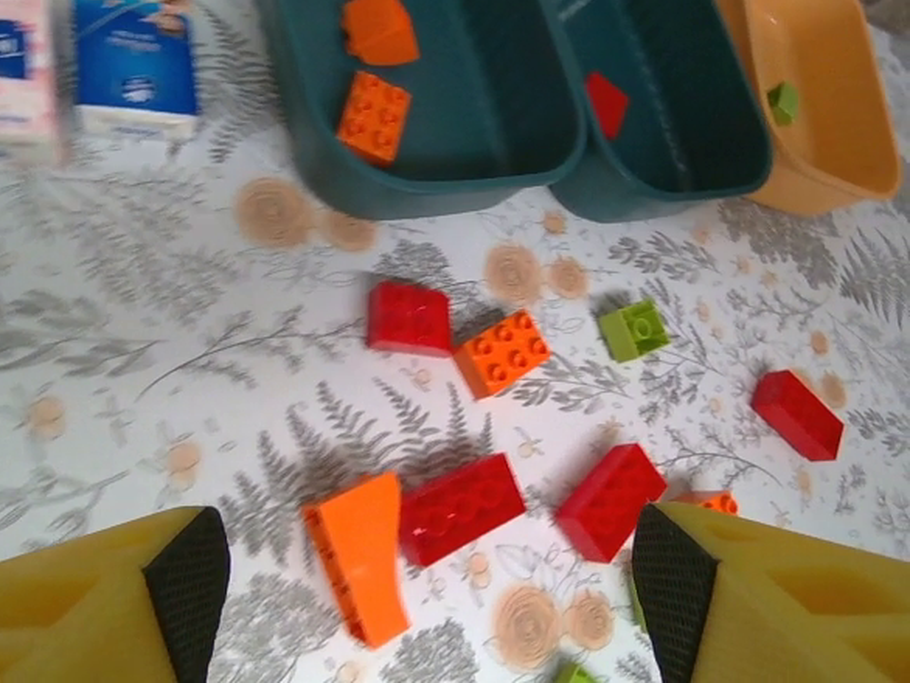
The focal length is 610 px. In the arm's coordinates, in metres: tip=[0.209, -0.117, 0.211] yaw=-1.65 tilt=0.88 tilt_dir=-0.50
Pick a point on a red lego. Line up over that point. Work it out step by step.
Red lego: at (597, 519)
Spot straight below the gripper: (227, 524)
Error right in the picture ~ 0.187 m
Error up in the picture ~ 0.000 m
Picture right, in the arm's axes = (cos(yaw), sin(yaw)) = (cos(-1.65), sin(-1.65)) = (-0.079, -0.997)
Picture up, in the arm's axes = (-sin(yaw), cos(yaw)) = (0.997, -0.079)
Move = error right * picture right + error up * picture up = 0.187 * (-0.079, -0.997) + 0.000 * (0.997, -0.079) = (-0.015, -0.186) m
New position = tip + move = (0.209, -0.117) + (-0.015, -0.186) = (0.194, -0.303) m
Length of the move = sqrt((-0.015)**2 + (-0.186)**2) = 0.187 m
Lined up before moving (within 0.02 m)? 0.187 >= 0.02, so no
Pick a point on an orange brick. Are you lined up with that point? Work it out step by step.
Orange brick: at (376, 107)
Spot straight below the gripper: (227, 524)
Error right in the picture ~ 0.057 m
Error up in the picture ~ 0.217 m
Picture right, in the arm's axes = (cos(yaw), sin(yaw)) = (cos(-1.65), sin(-1.65)) = (-0.079, -0.997)
Picture up, in the arm's axes = (-sin(yaw), cos(yaw)) = (0.997, -0.079)
Move = error right * picture right + error up * picture up = 0.057 * (-0.079, -0.997) + 0.217 * (0.997, -0.079) = (0.212, -0.074) m
New position = tip + move = (0.209, -0.117) + (0.212, -0.074) = (0.421, -0.191) m
Length of the move = sqrt(0.212**2 + (-0.074)**2) = 0.225 m
Lined up (within 0.02 m)? 0.225 >= 0.02, so no
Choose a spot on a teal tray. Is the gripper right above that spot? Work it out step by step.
Teal tray: at (497, 120)
Spot straight below the gripper: (227, 524)
Error right in the picture ~ 0.145 m
Error up in the picture ~ 0.242 m
Picture right, in the arm's axes = (cos(yaw), sin(yaw)) = (cos(-1.65), sin(-1.65)) = (-0.079, -0.997)
Picture up, in the arm's axes = (-sin(yaw), cos(yaw)) = (0.997, -0.079)
Move = error right * picture right + error up * picture up = 0.145 * (-0.079, -0.997) + 0.242 * (0.997, -0.079) = (0.230, -0.164) m
New position = tip + move = (0.209, -0.117) + (0.230, -0.164) = (0.439, -0.281) m
Length of the move = sqrt(0.230**2 + (-0.164)**2) = 0.282 m
Lined up (within 0.02 m)? 0.282 >= 0.02, so no
